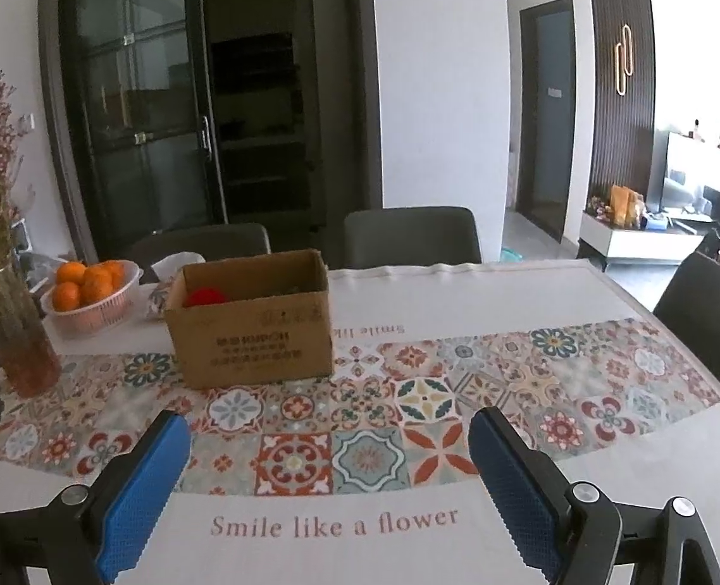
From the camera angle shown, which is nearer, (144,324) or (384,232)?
(144,324)

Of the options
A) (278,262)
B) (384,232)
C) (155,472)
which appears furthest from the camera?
(384,232)

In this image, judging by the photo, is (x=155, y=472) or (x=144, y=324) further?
(x=144, y=324)

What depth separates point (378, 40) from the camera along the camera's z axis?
4.457ft

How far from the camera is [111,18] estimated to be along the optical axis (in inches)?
47.77

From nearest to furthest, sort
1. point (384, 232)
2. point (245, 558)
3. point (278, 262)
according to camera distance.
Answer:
point (245, 558)
point (278, 262)
point (384, 232)

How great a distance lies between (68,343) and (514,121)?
3945 mm

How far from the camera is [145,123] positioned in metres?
1.517

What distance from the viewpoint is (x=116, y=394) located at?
0.543 meters

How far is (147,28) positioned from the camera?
1.285m

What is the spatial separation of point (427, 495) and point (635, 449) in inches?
12.60

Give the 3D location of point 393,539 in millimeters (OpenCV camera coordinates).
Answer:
(41, 262, 355)

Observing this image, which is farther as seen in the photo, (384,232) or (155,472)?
(384,232)

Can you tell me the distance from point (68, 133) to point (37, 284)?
0.785 m

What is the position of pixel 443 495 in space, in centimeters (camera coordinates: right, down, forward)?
(10.1, 23.4, 40.4)

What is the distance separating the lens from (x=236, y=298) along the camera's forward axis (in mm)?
653

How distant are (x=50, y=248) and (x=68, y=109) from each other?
0.750m

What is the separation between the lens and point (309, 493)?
41.0 cm

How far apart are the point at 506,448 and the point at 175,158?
190.7 centimetres

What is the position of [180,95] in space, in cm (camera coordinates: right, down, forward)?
(-80.1, -91.5, 148.1)

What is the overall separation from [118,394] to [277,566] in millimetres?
403

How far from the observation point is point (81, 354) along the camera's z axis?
635 millimetres

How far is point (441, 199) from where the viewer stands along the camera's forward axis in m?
1.726
